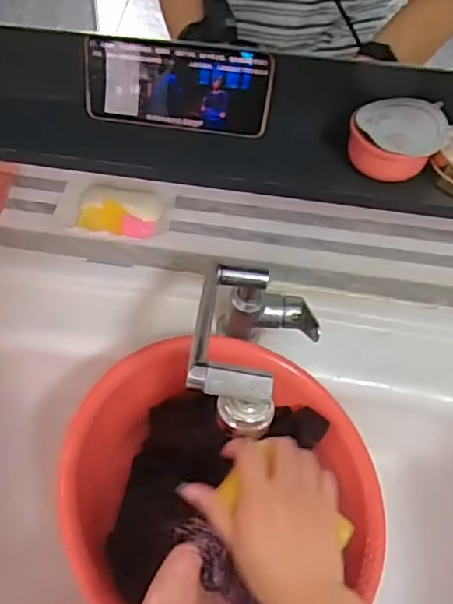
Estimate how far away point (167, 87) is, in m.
0.52
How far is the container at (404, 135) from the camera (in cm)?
50.7
